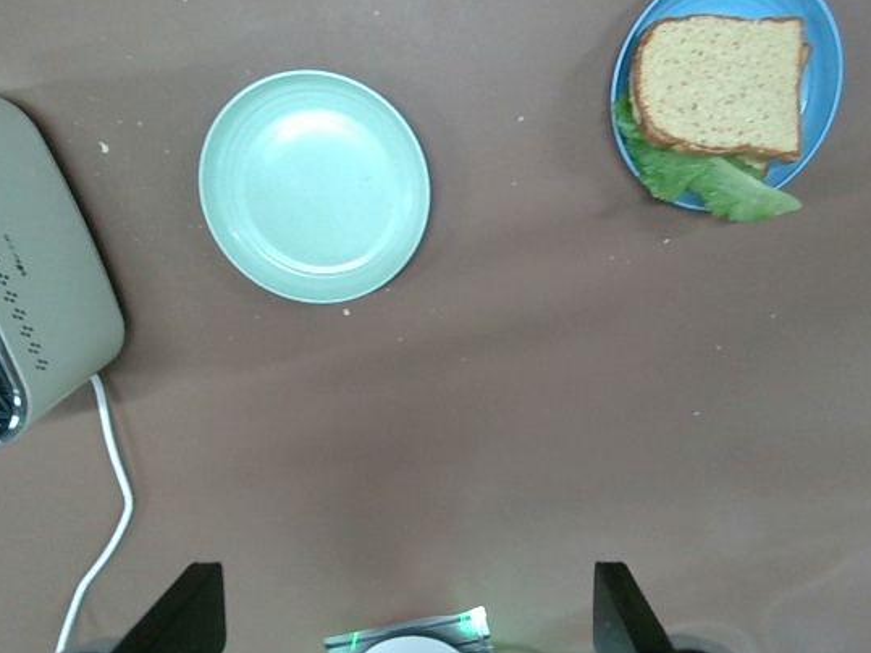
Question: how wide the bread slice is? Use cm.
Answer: about 13.9 cm

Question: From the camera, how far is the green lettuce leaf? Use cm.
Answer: about 52.6 cm

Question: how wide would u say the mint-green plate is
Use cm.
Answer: about 19.8 cm

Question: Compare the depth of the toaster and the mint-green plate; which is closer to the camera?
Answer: the toaster

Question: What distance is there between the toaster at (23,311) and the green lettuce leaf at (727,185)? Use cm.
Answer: about 55.9 cm

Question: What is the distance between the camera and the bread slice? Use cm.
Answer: about 50.1 cm

